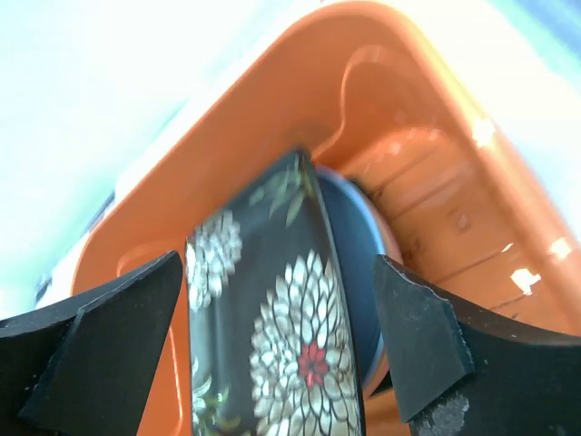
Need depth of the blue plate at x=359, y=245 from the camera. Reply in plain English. The scene depth at the blue plate at x=359, y=245 is 246 mm.
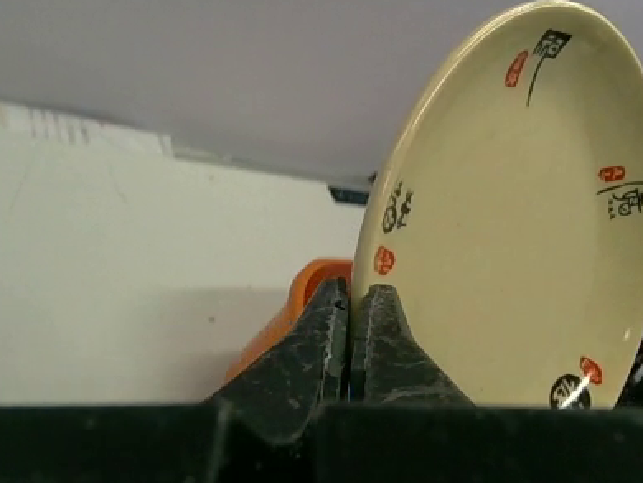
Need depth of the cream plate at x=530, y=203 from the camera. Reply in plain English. The scene depth at the cream plate at x=530, y=203 is 199 mm.
